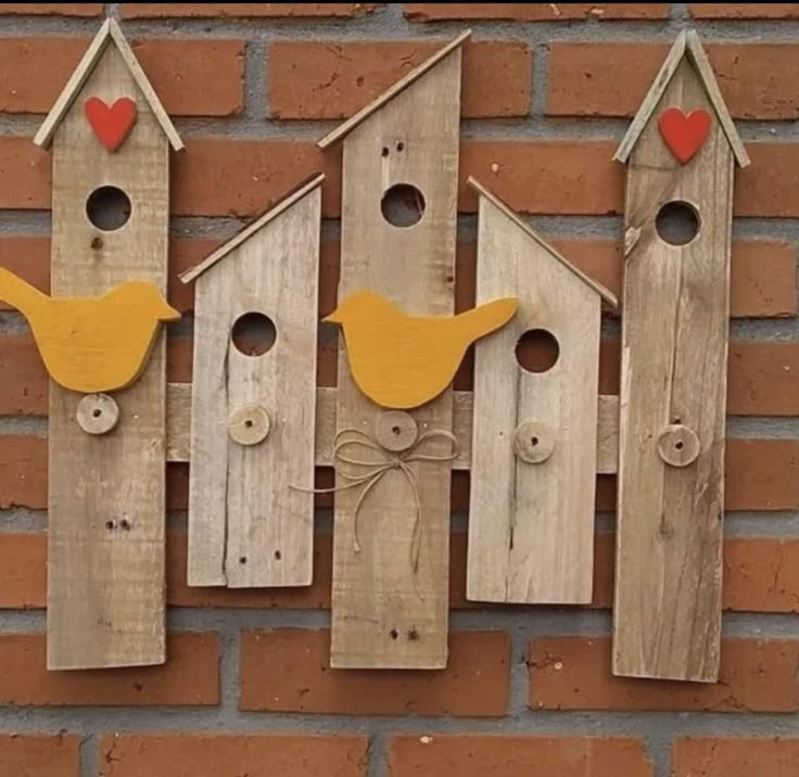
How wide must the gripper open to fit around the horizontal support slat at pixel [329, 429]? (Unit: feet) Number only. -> 0.2
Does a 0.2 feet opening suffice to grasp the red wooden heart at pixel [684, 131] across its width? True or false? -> True.
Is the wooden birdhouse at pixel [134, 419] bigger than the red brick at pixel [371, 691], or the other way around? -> wooden birdhouse
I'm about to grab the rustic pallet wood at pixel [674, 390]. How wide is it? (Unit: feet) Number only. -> 0.3
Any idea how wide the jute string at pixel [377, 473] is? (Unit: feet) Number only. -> 0.4
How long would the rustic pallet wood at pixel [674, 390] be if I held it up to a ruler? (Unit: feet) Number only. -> 1.7
